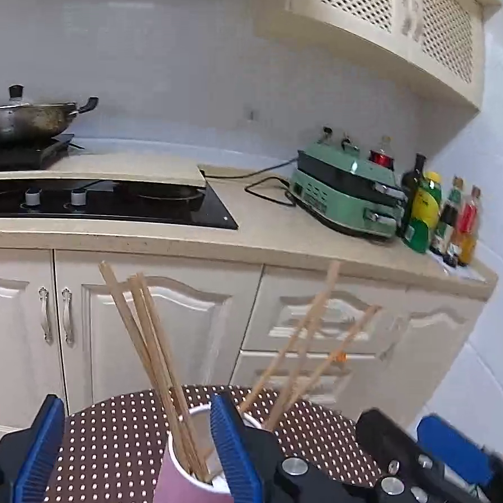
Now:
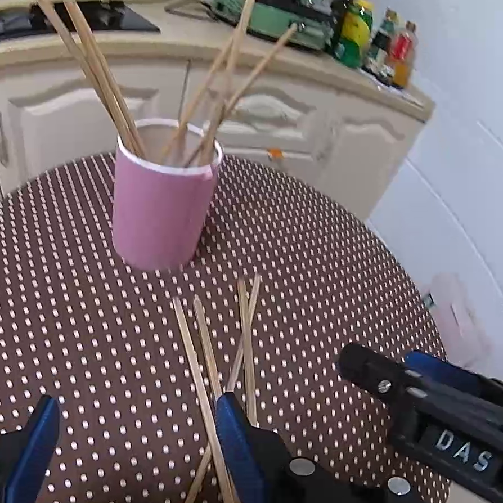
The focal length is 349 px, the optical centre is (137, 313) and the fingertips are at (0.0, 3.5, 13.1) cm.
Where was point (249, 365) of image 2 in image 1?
out of view
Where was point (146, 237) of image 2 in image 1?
out of view
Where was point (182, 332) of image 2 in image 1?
out of view
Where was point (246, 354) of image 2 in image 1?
out of view
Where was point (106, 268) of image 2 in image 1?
out of view
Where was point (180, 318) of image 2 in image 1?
out of view
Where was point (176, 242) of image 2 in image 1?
out of view
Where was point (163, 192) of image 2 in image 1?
[202, 500]
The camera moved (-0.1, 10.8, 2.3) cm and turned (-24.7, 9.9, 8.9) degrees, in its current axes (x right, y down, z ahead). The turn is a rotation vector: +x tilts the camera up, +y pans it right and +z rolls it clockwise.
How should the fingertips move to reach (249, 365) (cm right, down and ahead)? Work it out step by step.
Same point in image 1: out of view, so can't triangulate
Depth ≈ 25.7 cm
Right of the camera ≈ 8.7 cm
Down from the camera ≈ 4.0 cm
From the fingertips = (right, down, depth) − fingertips = (8.7, 4.0, 25.7) − (0.0, 3.5, 13.1) = (8.7, 0.5, 12.6) cm
Would the fingertips close on that exact spot? no
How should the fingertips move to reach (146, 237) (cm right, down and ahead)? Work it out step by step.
Same point in image 1: out of view, so can't triangulate
Depth ≈ 27.6 cm
Right of the camera = (x − centre x) × depth ÷ focal length = (146 − 137) × 27.6 ÷ 349 = 0.7 cm
Down from the camera = (y − centre y) × depth ÷ focal length = (237 − 313) × 27.6 ÷ 349 = -6.0 cm
From the fingertips = (right, down, depth) − fingertips = (0.7, -6.0, 27.6) − (0.0, 3.5, 13.1) = (0.7, -9.5, 14.5) cm
Would the fingertips close on that exact spot? no
